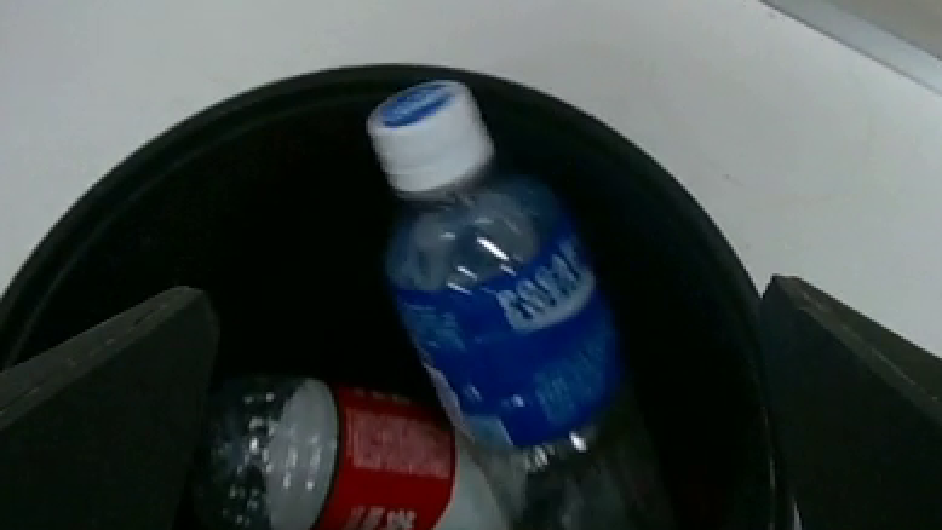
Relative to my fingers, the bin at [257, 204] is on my left.
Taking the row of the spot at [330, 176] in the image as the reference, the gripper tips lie below it.
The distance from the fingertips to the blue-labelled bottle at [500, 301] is 15.1 cm.
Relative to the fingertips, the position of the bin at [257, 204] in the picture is higher.
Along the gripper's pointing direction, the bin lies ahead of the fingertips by 12.5 cm.
